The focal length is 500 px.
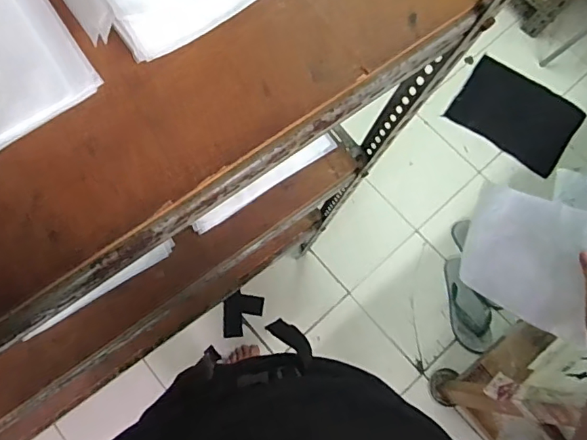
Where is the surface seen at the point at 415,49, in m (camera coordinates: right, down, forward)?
(0.097, -0.138, 0.411)

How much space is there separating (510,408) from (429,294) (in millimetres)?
468

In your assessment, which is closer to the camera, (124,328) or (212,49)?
(212,49)

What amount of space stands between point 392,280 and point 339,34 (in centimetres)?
131.2

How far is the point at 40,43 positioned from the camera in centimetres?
36.7

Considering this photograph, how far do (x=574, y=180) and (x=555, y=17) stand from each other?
617mm

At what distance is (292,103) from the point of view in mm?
384

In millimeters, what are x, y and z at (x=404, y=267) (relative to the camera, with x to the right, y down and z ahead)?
(341, 147, 1657)

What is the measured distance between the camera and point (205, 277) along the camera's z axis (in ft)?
2.517

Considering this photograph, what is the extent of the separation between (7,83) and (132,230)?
15.4 cm

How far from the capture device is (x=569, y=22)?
181.4 centimetres

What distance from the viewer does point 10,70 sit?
35.9cm

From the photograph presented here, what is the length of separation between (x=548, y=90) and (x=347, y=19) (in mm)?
1750

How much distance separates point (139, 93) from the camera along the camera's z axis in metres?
0.371

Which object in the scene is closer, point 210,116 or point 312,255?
point 210,116

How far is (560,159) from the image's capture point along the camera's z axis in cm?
193.0

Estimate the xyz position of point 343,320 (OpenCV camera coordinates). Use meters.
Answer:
(0.146, 0.304, 1.586)

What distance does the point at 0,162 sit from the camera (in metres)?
0.343

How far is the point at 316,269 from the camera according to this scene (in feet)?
5.306

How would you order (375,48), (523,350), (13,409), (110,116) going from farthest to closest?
(523,350), (13,409), (375,48), (110,116)

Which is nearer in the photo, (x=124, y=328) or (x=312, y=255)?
(x=124, y=328)

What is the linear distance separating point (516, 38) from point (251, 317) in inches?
53.99

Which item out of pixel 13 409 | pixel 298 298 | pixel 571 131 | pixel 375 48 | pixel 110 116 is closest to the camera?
pixel 110 116
